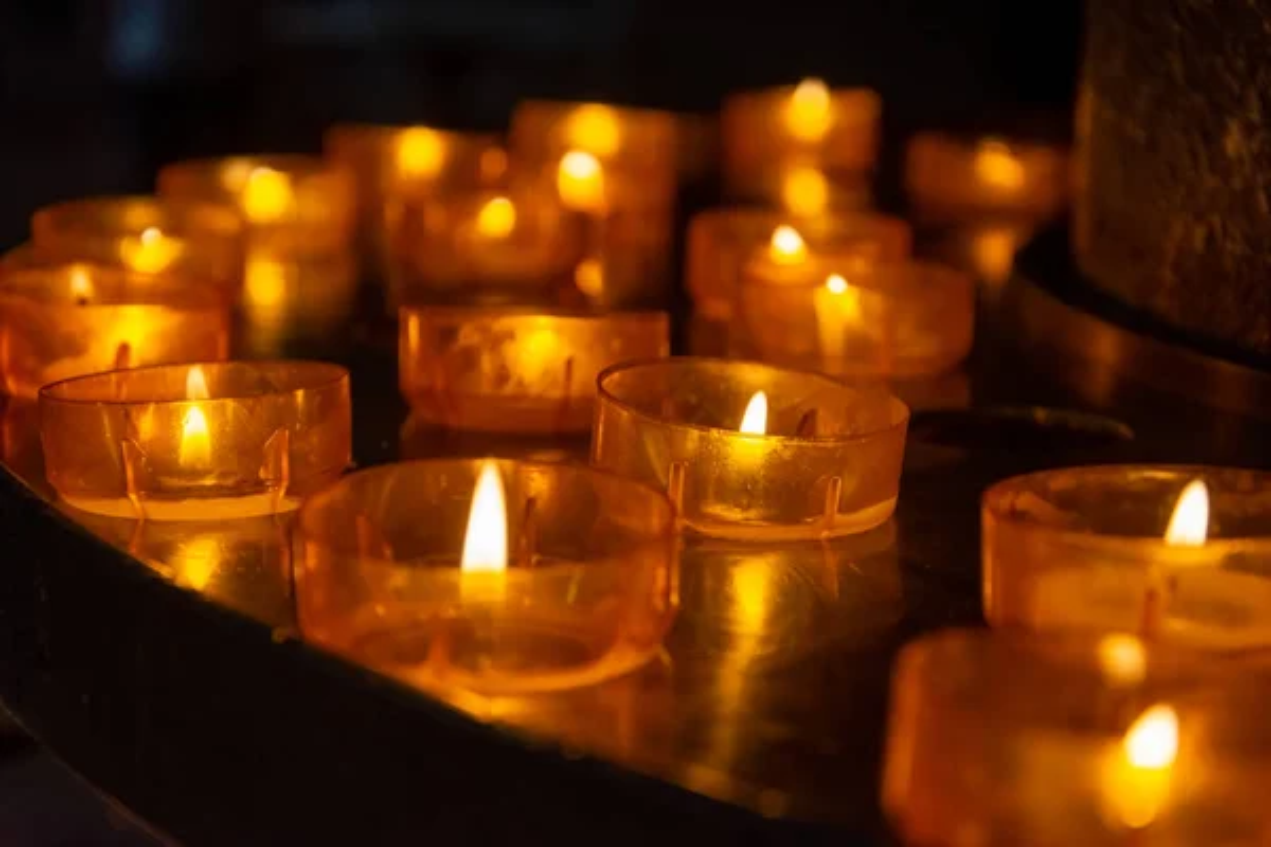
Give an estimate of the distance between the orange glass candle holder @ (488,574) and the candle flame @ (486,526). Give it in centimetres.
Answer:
About 1.7 centimetres
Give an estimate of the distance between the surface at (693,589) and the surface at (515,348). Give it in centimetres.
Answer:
About 7.3 centimetres
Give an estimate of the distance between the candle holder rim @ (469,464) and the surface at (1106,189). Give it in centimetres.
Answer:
About 14.4 centimetres
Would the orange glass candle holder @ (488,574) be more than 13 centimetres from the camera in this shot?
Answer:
Yes
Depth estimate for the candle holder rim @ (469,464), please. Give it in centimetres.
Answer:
About 32.4 centimetres
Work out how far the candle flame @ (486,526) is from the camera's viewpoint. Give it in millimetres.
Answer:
About 309 millimetres
